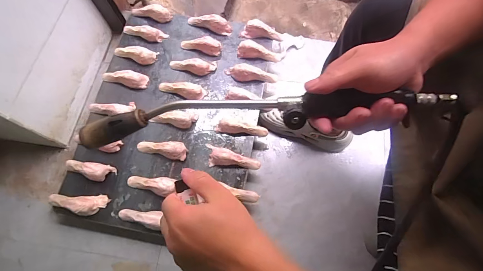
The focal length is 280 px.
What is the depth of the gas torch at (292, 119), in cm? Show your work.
Opposite edges: (81, 129), (455, 95)
Actual size ≈ 38.5 cm
Size in pixels = √((455 − 81)² + (129 − 95)²) = 376 px
Distance from the camera = focal length × actual size / size in pixels = 280 × 38.5 / 376 = 28.7 cm
